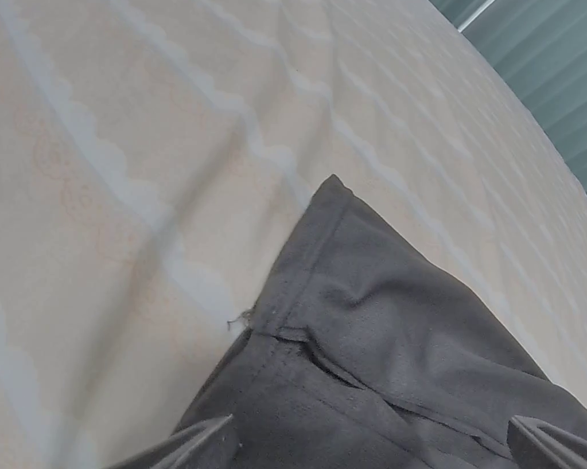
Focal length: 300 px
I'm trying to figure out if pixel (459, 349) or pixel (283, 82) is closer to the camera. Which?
pixel (459, 349)
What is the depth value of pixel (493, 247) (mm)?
244
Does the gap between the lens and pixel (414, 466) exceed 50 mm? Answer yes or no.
yes
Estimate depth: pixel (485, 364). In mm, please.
150
